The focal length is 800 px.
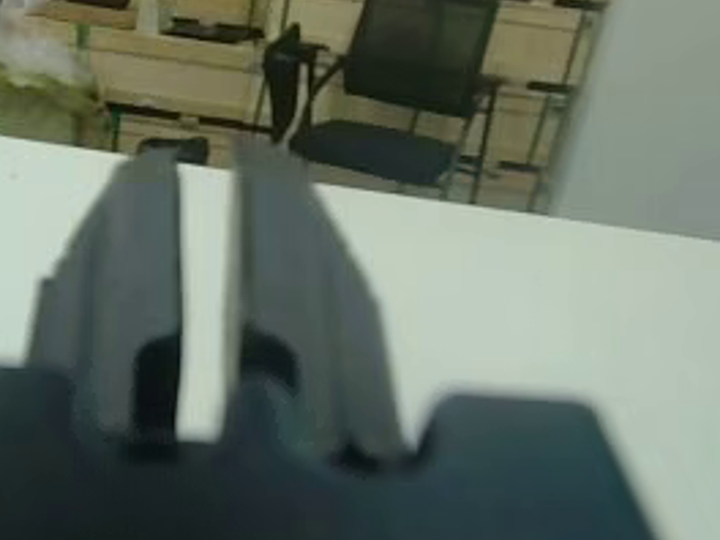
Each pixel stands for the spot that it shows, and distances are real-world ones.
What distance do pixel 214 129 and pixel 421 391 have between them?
2802 millimetres

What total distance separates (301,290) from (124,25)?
3.128 m

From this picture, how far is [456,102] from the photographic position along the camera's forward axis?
8.665 ft

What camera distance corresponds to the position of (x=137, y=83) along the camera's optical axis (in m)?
2.996

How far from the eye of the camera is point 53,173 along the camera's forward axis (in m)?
0.594

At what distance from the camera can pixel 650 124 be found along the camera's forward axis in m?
2.855

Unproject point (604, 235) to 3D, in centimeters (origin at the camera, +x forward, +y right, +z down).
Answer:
(70.2, 19.4, -2.9)

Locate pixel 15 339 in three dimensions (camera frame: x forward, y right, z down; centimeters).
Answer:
(35.8, -16.1, 3.4)

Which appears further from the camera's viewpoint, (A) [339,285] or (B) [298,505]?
(A) [339,285]

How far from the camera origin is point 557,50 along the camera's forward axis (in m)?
2.922

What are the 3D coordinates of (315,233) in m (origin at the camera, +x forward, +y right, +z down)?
(0.096, -0.005, -0.004)

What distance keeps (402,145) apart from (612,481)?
7.881ft

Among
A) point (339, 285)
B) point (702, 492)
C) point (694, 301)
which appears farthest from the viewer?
point (694, 301)

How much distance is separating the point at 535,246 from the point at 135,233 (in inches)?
22.72

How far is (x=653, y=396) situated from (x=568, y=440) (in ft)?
1.315

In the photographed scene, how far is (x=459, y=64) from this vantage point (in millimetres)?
2617

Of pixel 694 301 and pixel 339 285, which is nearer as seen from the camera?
pixel 339 285

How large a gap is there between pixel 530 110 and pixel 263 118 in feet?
3.130

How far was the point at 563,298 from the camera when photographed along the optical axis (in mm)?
553

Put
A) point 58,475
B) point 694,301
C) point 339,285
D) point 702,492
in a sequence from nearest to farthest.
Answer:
point 58,475 → point 339,285 → point 702,492 → point 694,301

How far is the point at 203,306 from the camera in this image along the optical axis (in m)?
0.416

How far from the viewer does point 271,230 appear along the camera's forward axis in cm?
9.4

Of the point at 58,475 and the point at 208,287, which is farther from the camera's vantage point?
the point at 208,287
